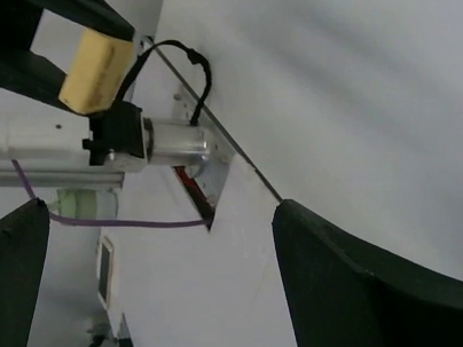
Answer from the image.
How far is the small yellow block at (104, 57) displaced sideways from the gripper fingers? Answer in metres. 0.021 m to the left to line up with the small yellow block at (104, 57).
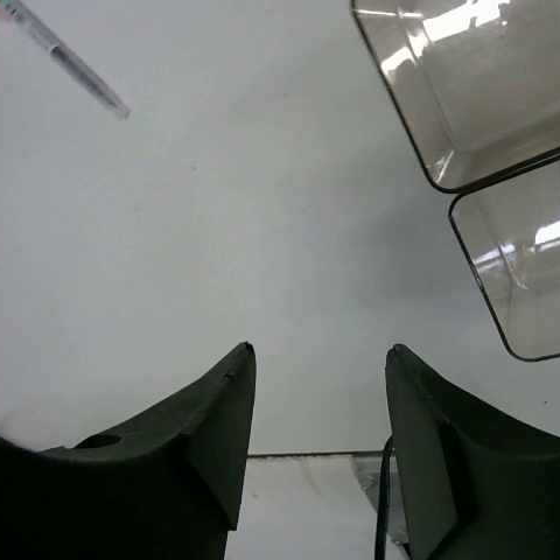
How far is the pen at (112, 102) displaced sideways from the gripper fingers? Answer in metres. 0.129 m to the left to line up with the pen at (112, 102).
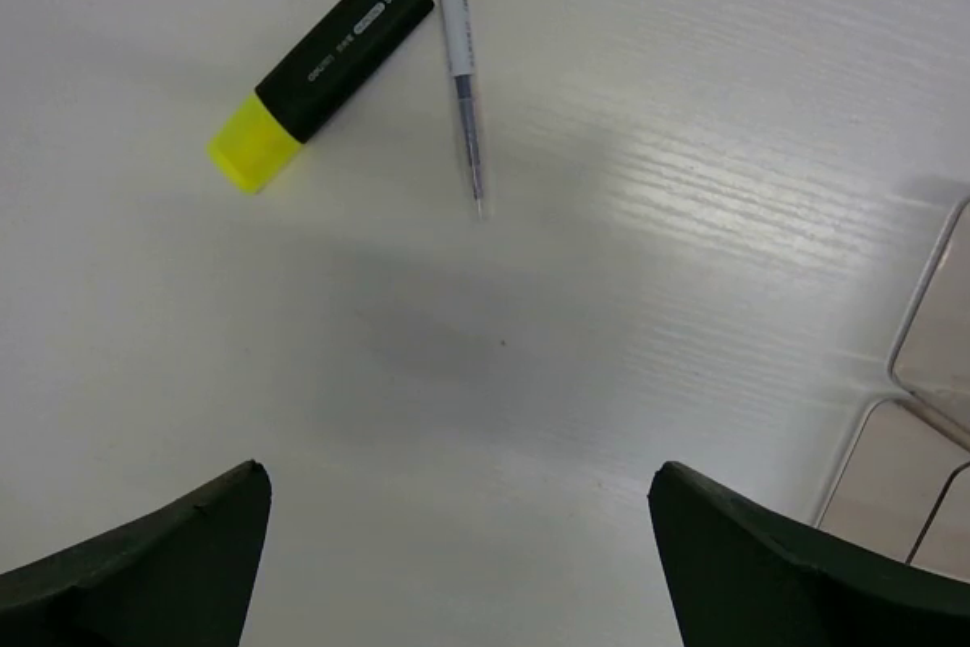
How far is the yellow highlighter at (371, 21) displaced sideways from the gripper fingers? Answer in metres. 0.032 m to the left to line up with the yellow highlighter at (371, 21).
